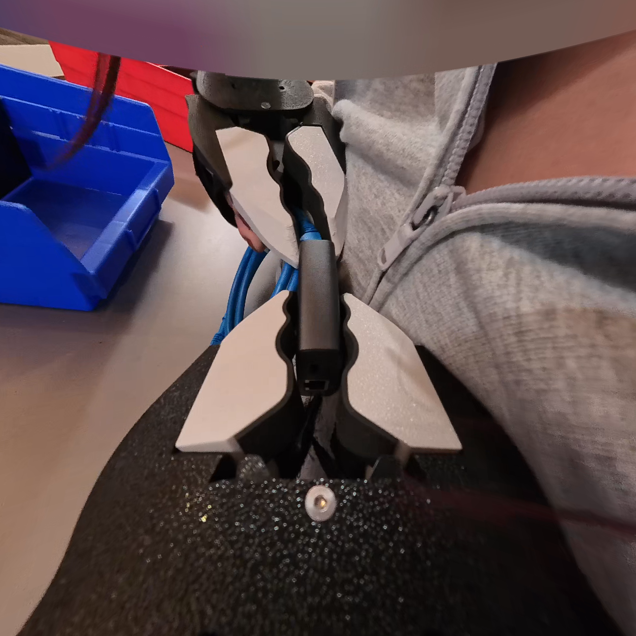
> How much distance separates the camera from the surface at (159,118), in centimeters?
42.5 centimetres.
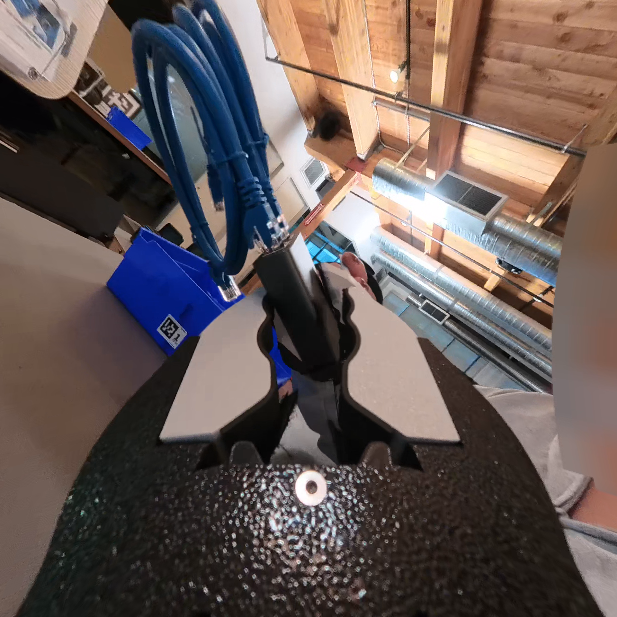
> How much distance separates the camera from the blue bin at (160,283), in centimeters?
35.9 centimetres.
